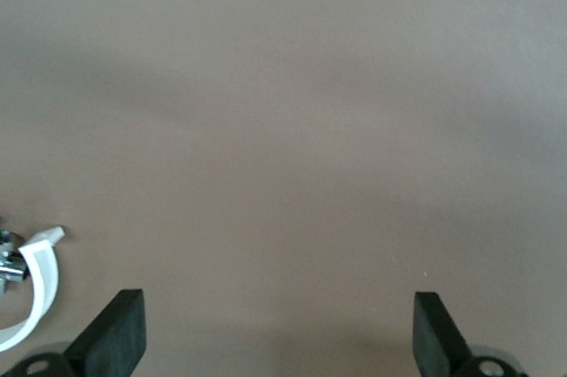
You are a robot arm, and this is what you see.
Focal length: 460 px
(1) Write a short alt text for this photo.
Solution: A robot gripper over a plain brownish-grey surface, with a curved object at the left edge.
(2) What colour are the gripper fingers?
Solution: Black
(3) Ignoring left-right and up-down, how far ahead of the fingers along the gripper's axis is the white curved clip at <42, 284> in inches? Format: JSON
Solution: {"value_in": 8.2}
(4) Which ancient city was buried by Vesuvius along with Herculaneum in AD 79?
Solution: Pompeii
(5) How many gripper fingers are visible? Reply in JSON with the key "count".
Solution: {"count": 2}
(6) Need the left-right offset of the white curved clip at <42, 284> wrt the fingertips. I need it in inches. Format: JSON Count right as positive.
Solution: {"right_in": -8.3}
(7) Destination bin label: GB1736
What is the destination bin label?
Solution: GB1736
